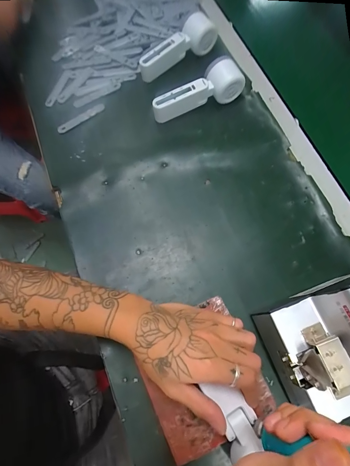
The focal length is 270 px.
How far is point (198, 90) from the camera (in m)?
0.442
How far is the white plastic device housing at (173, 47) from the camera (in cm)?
51.6
